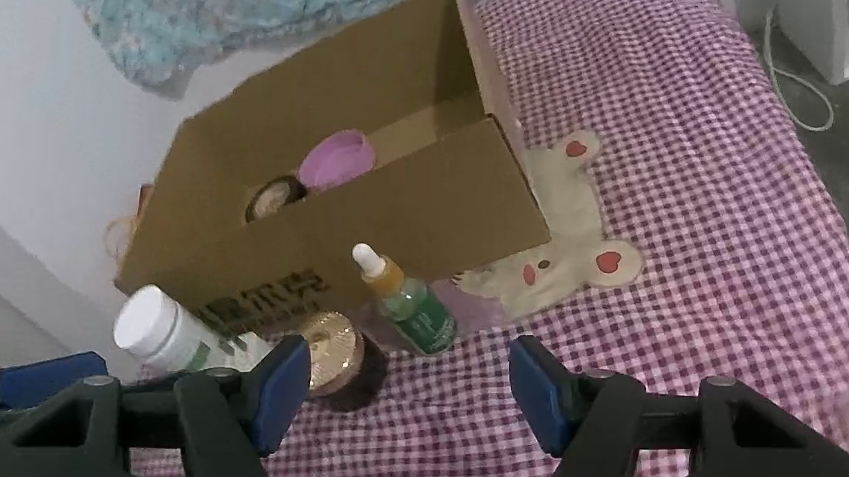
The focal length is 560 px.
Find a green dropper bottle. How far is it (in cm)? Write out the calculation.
Position in the image: (412, 305)
Opposite edges: (384, 312), (421, 280)
Size in the image = sqrt((421 - 384)^2 + (312 - 280)^2) = 49 px
Real size: about 2.7 cm
Depth = focal length * real size / size in the image = 560 * 2.7 / 49 = 30.9 cm
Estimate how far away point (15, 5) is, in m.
0.851
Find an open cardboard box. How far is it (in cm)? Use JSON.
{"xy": [415, 229], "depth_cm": 33.5}
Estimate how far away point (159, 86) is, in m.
1.183
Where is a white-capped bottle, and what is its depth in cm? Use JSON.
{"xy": [171, 333], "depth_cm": 33.4}
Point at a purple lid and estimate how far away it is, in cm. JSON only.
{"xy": [336, 157], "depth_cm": 50.4}
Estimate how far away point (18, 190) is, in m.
0.801
